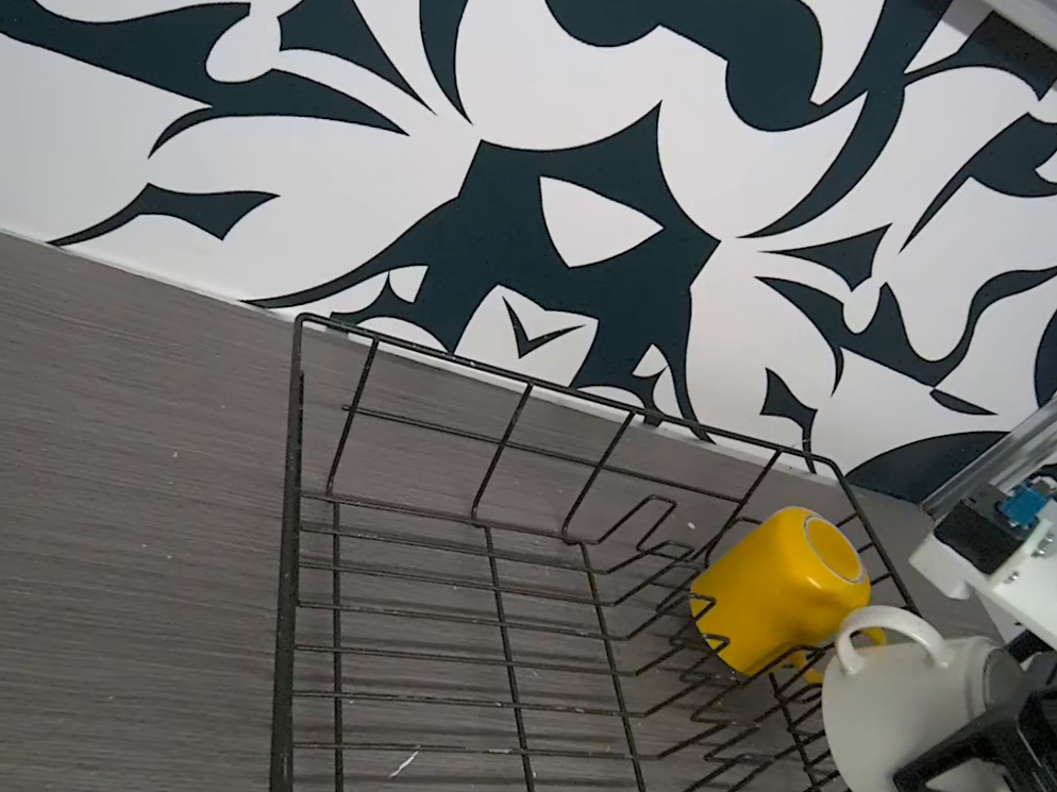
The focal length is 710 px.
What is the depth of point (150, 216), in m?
0.560
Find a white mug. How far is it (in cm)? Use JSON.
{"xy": [905, 695], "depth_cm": 38.7}
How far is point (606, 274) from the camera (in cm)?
63.6
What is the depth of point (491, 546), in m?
0.526
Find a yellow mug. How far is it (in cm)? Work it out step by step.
Location: (785, 585)
Edge pixels: (714, 649), (846, 538)
Size in the image = √((846 − 714)² + (649 − 538)²) = 172 px
True size ≈ 11.4 cm
Depth = focal length × true size ÷ size in the image = 710 × 11.4 ÷ 172 = 47.1 cm
